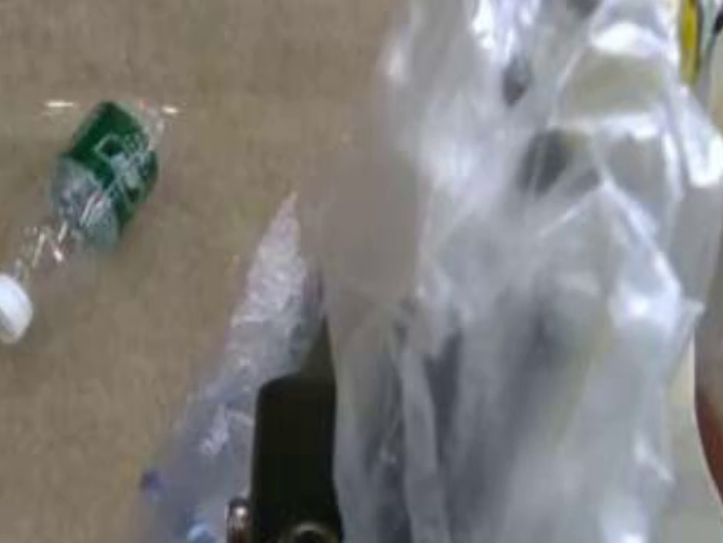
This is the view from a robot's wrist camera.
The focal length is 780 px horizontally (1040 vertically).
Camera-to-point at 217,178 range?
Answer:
599 mm
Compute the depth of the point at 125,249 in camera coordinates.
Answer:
544 mm
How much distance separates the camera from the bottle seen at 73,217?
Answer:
524 mm
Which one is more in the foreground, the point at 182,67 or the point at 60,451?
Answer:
The point at 60,451
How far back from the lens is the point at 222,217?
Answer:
588 mm
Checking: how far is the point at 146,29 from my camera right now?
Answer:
624 mm
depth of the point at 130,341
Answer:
520 mm
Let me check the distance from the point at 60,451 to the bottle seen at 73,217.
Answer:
125 mm
